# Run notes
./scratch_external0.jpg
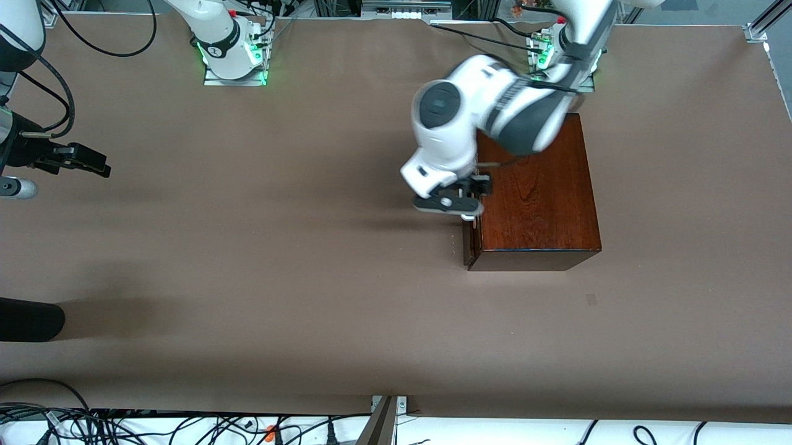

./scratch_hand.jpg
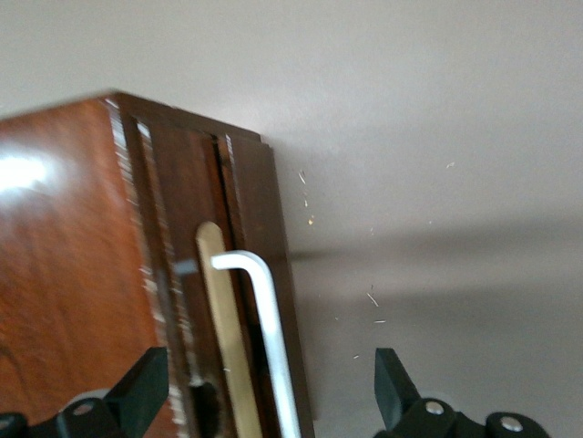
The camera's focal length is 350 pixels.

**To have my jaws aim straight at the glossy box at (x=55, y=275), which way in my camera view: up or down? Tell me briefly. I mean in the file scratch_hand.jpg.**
Up.

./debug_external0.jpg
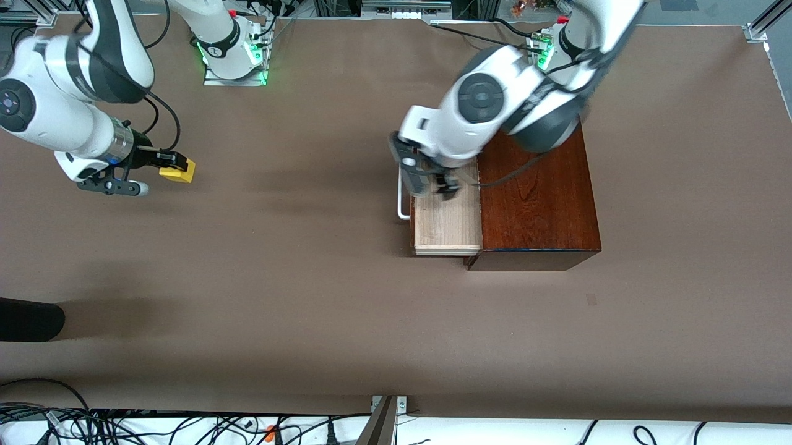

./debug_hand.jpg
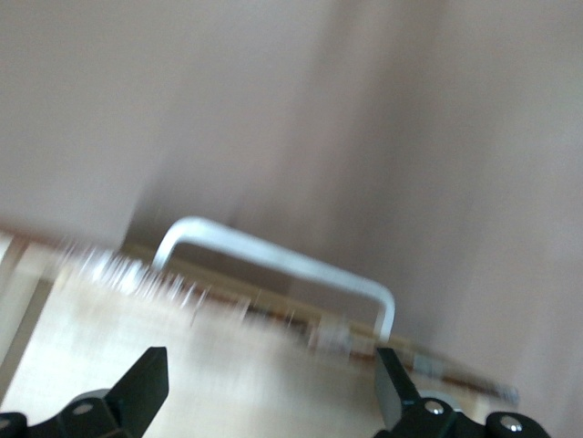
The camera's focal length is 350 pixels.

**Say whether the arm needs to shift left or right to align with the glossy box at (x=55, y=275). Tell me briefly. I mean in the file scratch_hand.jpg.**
Easy: left.

